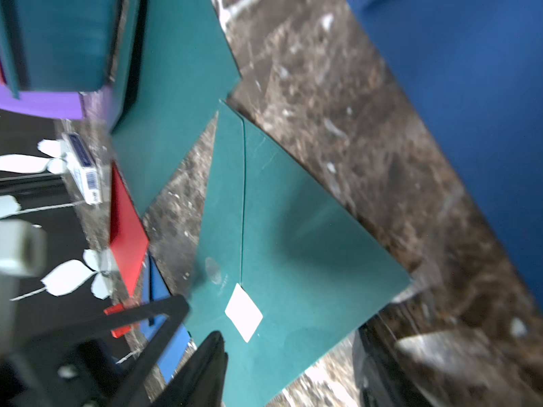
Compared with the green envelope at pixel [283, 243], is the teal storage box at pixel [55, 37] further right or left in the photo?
left
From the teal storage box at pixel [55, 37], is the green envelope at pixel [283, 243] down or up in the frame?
down
